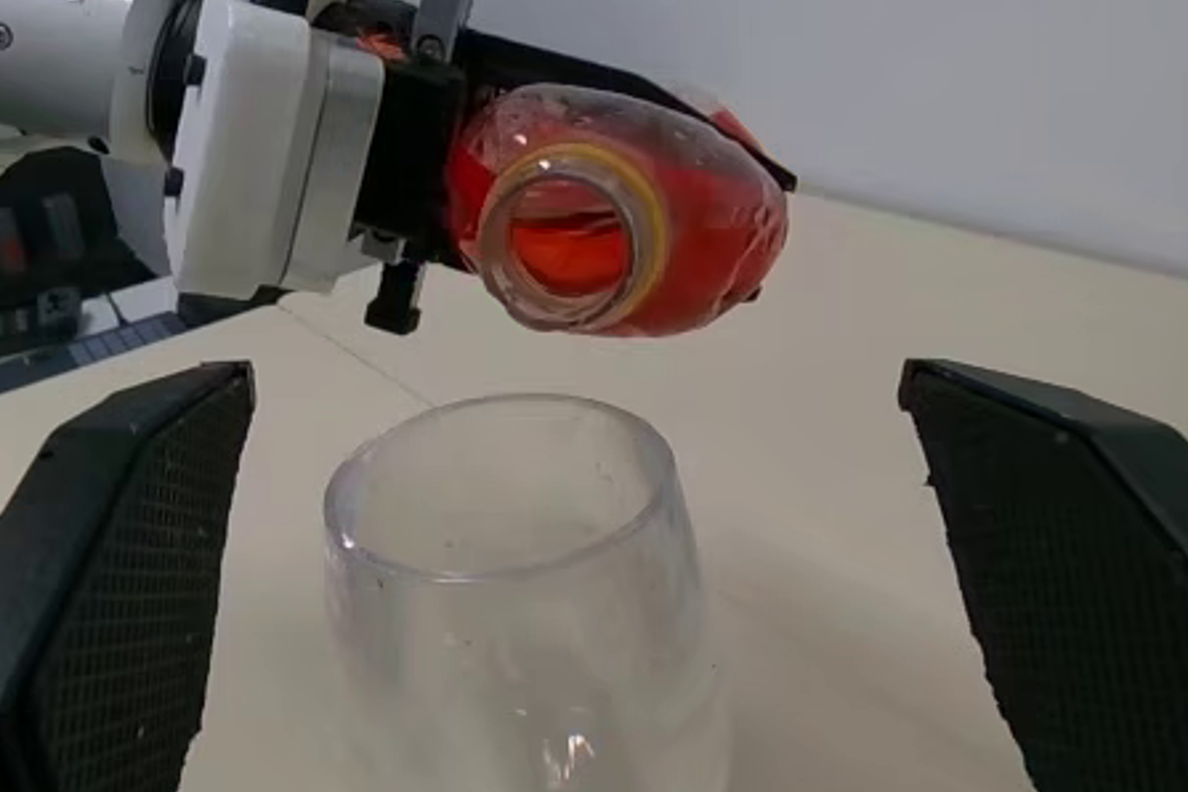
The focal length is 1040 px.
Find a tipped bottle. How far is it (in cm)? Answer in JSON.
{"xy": [633, 200], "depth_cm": 18.1}
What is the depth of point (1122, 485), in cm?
6.9
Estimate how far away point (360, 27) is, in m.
0.234
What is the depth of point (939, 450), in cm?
9.7
